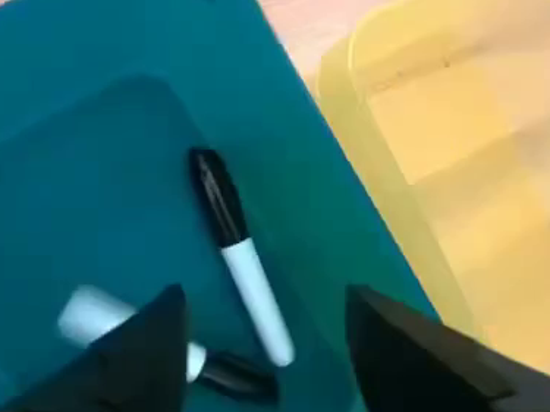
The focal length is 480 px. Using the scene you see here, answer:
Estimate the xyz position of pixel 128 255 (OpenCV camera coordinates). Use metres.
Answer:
(-0.057, 0.019, 0.179)

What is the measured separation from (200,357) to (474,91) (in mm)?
178

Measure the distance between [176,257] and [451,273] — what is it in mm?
129

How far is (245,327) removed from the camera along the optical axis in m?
0.194

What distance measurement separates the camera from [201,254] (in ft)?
0.620

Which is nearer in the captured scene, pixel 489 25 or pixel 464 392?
pixel 464 392

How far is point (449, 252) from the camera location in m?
0.234

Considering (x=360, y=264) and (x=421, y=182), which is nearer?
(x=360, y=264)

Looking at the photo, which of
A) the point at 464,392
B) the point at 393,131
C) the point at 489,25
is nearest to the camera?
the point at 464,392

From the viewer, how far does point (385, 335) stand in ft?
0.286

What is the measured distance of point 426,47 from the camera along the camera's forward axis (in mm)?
232

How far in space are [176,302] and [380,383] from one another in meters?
0.041

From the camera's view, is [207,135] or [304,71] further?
[304,71]

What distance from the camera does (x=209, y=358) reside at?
0.179 meters

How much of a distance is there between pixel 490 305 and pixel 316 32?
6.01 inches

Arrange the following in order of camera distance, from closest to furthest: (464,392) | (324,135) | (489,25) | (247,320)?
1. (464,392)
2. (324,135)
3. (247,320)
4. (489,25)

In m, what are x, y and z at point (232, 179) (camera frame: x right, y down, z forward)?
(-0.017, -0.010, 0.187)

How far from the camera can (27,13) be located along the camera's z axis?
0.116 meters

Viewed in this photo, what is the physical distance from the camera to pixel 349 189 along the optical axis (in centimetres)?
15.0

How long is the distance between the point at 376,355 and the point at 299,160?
0.080m

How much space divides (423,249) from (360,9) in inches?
4.45

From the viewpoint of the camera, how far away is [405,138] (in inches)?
8.90

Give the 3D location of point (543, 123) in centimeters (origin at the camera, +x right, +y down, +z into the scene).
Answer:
(13.4, -4.1, 25.6)
